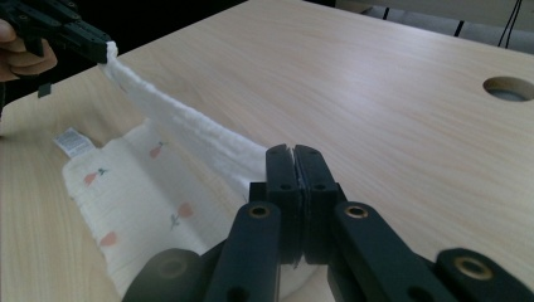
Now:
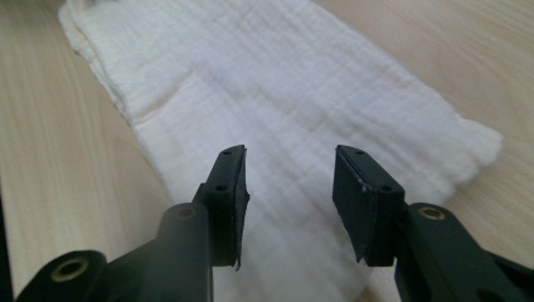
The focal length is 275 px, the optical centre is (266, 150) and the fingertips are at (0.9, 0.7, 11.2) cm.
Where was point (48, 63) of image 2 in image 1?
[48, 208]
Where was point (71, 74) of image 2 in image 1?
[65, 217]
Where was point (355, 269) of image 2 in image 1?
out of view
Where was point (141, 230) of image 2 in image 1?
out of view
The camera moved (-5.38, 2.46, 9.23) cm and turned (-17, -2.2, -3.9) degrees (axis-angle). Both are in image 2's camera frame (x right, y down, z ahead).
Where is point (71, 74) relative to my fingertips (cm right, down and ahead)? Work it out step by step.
Same point in image 1: (65, 217)
Lens distortion: small
Without the rotation = (65, 217) rotated by (17, 2.2, 3.9) degrees = (83, 121)
Parallax in y = 121 − 74 = 47 px
Pixels from centre = 121 − 150 = -29 px
Depth = (focal length × move down − pixels from centre × move ahead) ÷ parallax = (275 × 2.46 − (-29) × 9.23) ÷ 47 = (676.5 − (-267.67)) ÷ 47 = 944.17 ÷ 47 = 20.1 cm
Right of the camera ≈ -14.5 cm
Down from the camera ≈ -5.6 cm
Offset = (right, down, depth) − fingertips = (-14.5, -5.6, 20.1) − (0.9, 0.7, 11.2) = (-15.4, -6.3, 8.9) cm
Between the fingers? no
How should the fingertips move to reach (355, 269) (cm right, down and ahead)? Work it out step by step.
Same point in image 1: out of view, so can't triangulate
Depth by eye ≈ 11.1 cm
Right of the camera = (x − centre x) × depth ÷ focal length = (355 − 266) × 11.1 ÷ 275 = 3.6 cm
Down from the camera = (y − centre y) × depth ÷ focal length = (269 − 150) × 11.1 ÷ 275 = 4.8 cm
Offset = (right, down, depth) − fingertips = (3.6, 4.8, 11.1) − (0.9, 0.7, 11.2) = (2.7, 4.1, -0.1) cm
Between the fingers? no
